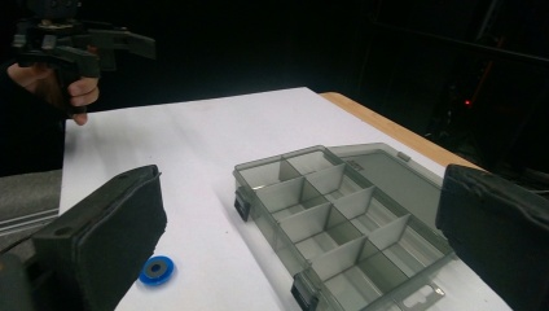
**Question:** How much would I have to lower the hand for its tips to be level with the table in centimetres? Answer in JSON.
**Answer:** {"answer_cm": 16.3}

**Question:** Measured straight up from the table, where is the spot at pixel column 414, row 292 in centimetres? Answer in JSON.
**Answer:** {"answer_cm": 3.3}

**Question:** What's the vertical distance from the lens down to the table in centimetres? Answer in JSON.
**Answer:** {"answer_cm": 22.8}

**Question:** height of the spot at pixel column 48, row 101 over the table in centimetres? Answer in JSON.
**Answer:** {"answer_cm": 7.7}

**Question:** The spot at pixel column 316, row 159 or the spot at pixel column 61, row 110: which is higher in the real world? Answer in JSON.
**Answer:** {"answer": "spot at pixel column 61, row 110"}

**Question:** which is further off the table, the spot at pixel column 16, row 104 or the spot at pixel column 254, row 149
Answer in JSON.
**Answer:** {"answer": "spot at pixel column 16, row 104"}

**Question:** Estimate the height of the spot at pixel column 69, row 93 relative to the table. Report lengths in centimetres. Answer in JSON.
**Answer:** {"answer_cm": 8.6}

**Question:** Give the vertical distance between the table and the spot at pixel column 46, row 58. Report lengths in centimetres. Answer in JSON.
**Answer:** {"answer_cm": 14.3}

